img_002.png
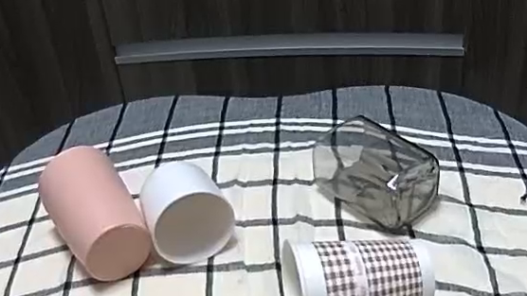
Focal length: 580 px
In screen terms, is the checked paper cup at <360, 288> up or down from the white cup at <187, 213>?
Down.
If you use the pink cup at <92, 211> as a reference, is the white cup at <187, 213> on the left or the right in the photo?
Right.
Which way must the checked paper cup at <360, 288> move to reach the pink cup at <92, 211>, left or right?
Left.
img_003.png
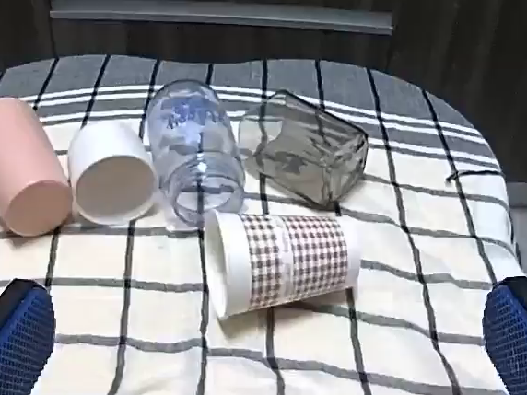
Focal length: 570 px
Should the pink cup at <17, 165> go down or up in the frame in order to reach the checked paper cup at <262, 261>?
Down.
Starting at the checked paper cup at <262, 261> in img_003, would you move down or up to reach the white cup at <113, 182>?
Up.
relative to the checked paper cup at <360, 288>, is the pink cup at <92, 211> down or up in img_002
Up.
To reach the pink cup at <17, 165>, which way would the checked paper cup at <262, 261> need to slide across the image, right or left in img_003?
Left.
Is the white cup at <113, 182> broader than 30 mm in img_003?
Yes.
